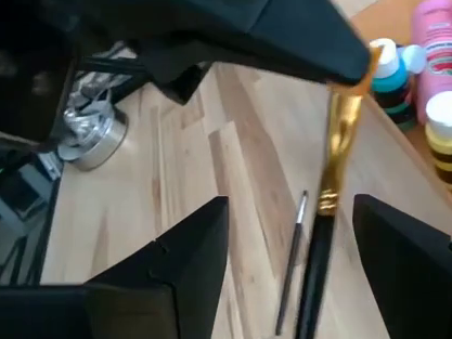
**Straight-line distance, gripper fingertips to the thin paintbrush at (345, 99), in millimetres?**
37 mm

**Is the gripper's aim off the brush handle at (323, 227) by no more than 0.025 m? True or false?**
true

